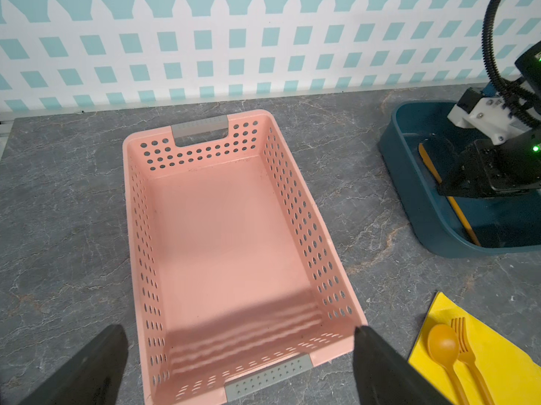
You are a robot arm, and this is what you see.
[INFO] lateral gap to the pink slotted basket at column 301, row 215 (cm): right: 8.5
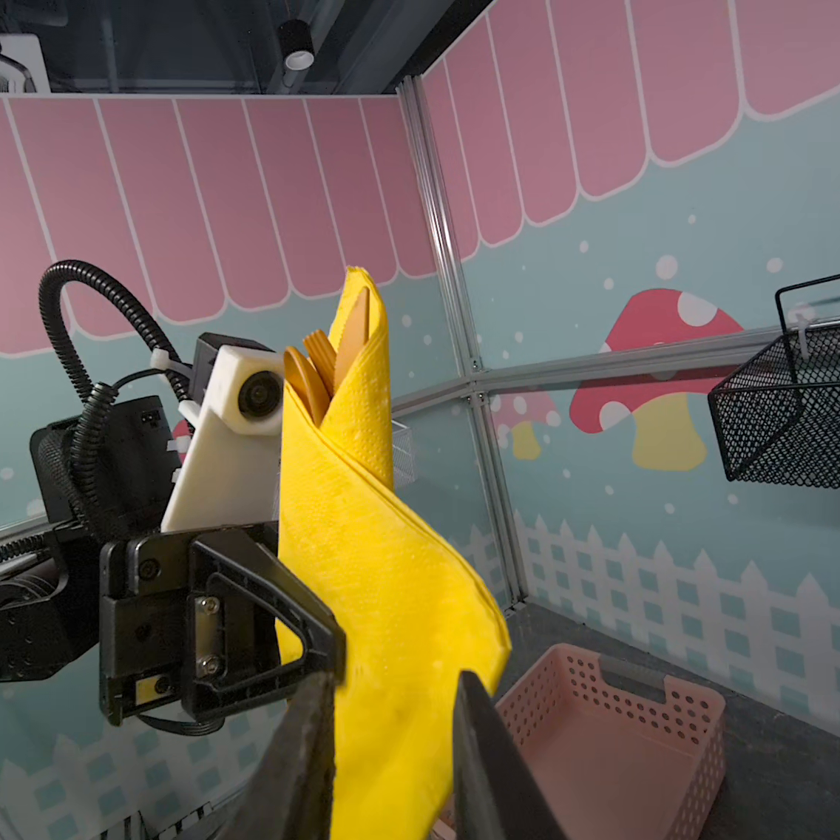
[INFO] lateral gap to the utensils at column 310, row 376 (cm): left: 2.6
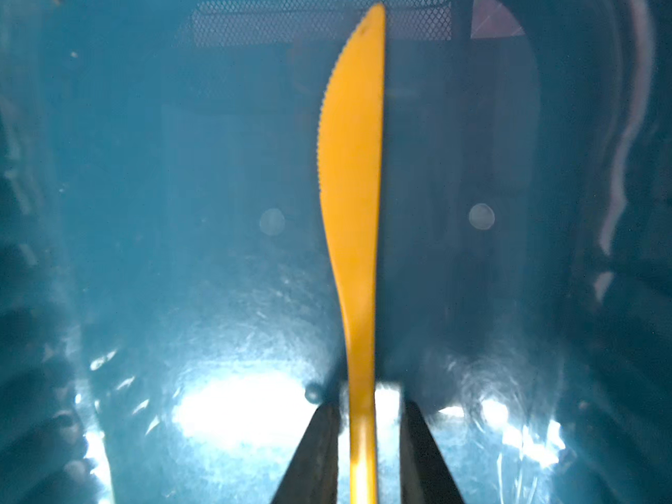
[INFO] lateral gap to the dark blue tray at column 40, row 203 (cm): left: 7.6
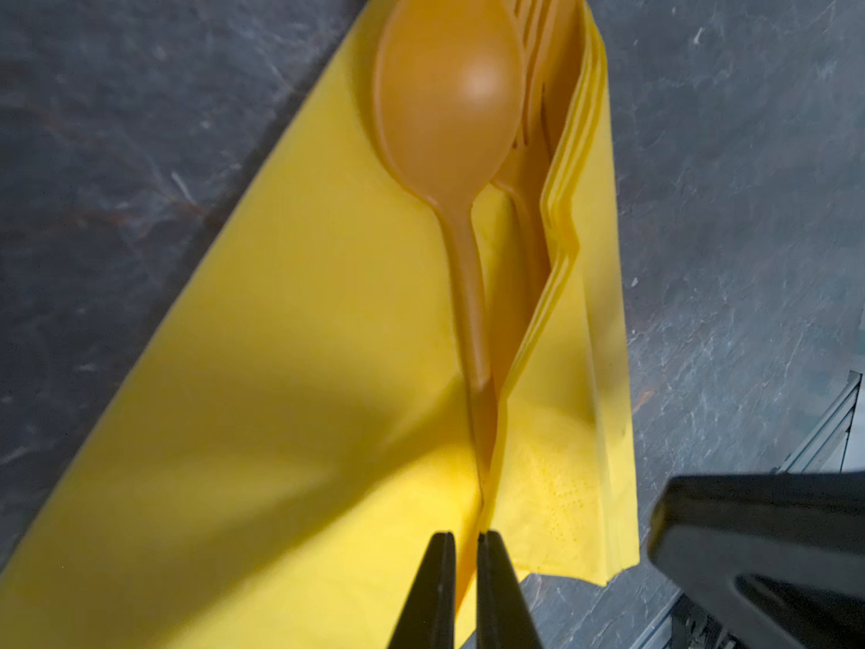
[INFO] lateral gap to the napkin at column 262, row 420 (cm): left: 4.6
